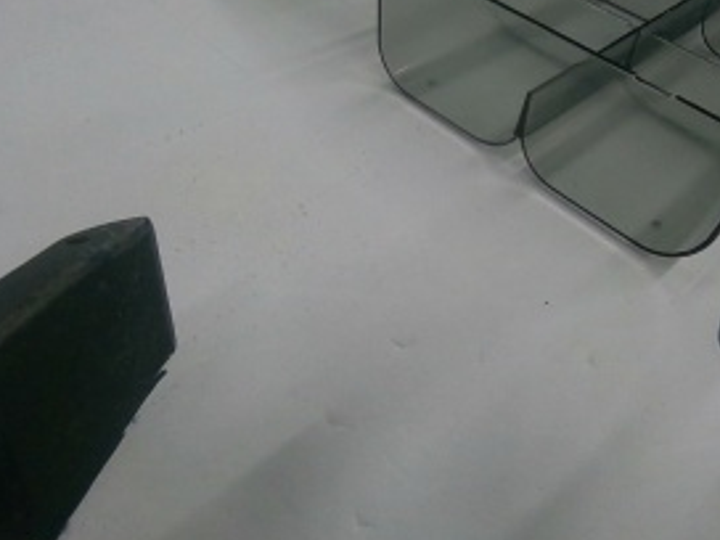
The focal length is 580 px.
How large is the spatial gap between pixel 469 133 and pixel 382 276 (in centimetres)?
6.6

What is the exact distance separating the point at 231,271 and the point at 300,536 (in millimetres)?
66

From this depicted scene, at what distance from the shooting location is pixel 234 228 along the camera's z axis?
0.156 metres

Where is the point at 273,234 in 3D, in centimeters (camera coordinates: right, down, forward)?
(-2.2, -0.9, 15.5)

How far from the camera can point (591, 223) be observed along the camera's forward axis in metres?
0.161

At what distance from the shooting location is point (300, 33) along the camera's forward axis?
21.9 cm

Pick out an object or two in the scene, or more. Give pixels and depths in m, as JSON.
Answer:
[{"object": "compartment box", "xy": [612, 88], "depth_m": 0.134}]

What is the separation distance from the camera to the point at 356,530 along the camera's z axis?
0.109m

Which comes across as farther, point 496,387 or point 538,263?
point 538,263

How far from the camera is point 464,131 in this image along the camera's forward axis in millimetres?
186

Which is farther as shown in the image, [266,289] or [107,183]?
[107,183]

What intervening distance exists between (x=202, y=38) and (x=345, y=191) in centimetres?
9.3

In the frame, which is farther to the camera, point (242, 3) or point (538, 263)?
point (242, 3)

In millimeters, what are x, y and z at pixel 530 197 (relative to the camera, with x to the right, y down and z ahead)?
(51, -22, 167)

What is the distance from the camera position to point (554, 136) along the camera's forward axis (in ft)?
0.524

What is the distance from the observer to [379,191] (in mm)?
167

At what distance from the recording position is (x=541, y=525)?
0.109 metres
